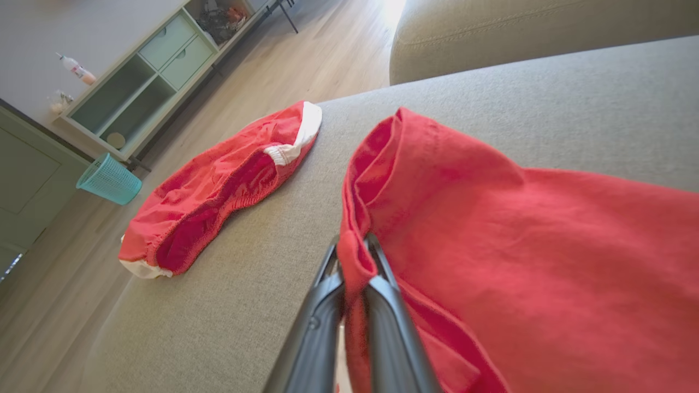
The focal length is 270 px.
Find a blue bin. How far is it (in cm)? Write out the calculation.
Location: (107, 179)
Edge pixels: (99, 196), (123, 167)
Span in pixels = sqrt((123 - 99)**2 + (196 - 167)**2) = 38 px
True span ~ 21.3 cm
Depth = focal length * true span / span in pixels = 270 * 21.3 / 38 = 151.3 cm
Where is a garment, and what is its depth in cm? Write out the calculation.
Location: (229, 178)
Edge pixels: (128, 268), (310, 103)
Span in pixels = sqrt((310 - 128)**2 + (268 - 103)**2) = 246 px
True span ~ 28.1 cm
Depth = focal length * true span / span in pixels = 270 * 28.1 / 246 = 30.8 cm
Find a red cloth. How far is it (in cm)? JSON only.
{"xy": [542, 257], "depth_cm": 12.3}
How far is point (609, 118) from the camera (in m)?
0.162
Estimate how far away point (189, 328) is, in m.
0.244
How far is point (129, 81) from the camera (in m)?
1.630
